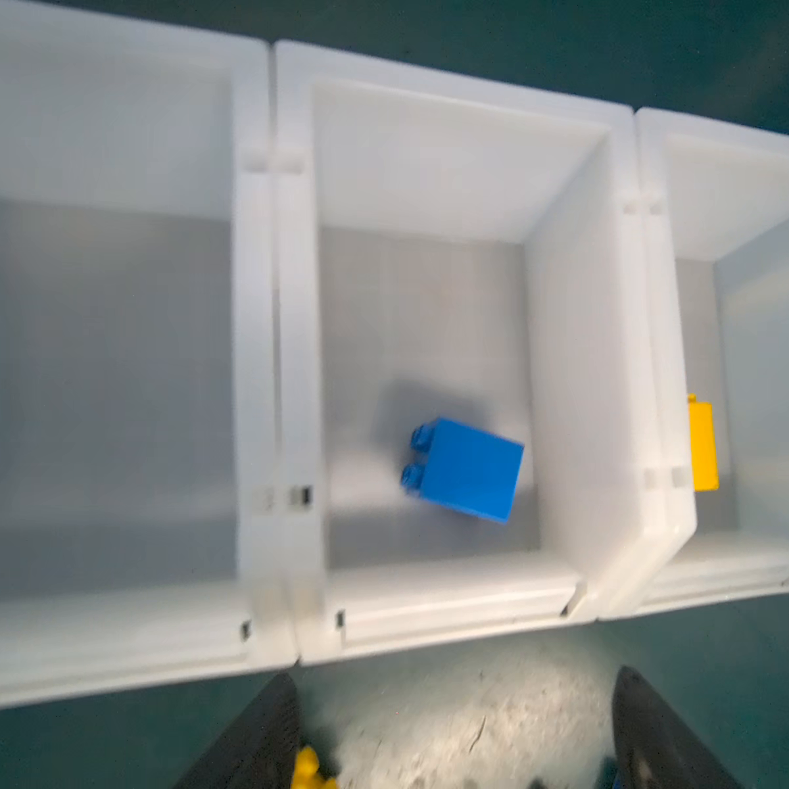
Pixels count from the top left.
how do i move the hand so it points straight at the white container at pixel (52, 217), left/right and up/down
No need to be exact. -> left by 16 cm, then up by 7 cm
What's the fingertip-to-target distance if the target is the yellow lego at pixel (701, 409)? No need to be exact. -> 17 cm
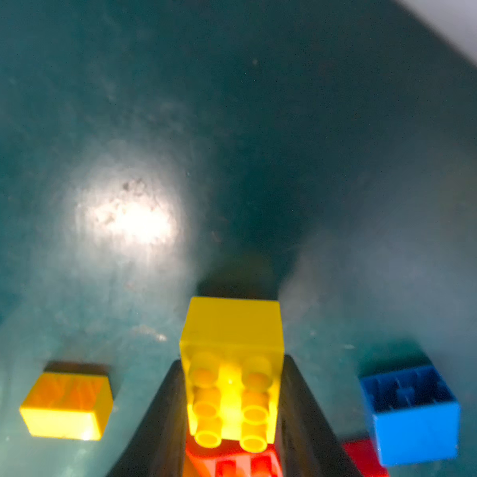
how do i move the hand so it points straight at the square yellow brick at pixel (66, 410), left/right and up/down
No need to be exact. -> left by 6 cm, then down by 2 cm
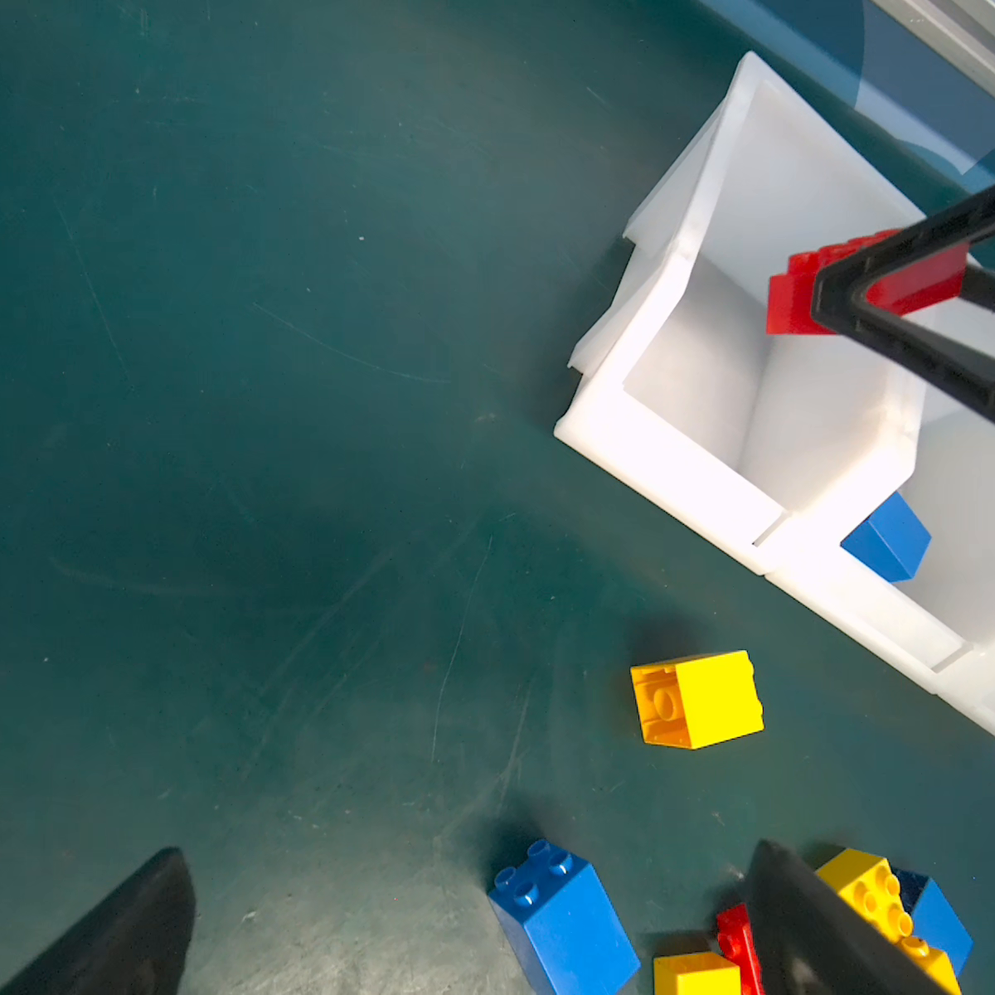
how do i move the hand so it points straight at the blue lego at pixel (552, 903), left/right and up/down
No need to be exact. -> right by 3 cm, then down by 10 cm
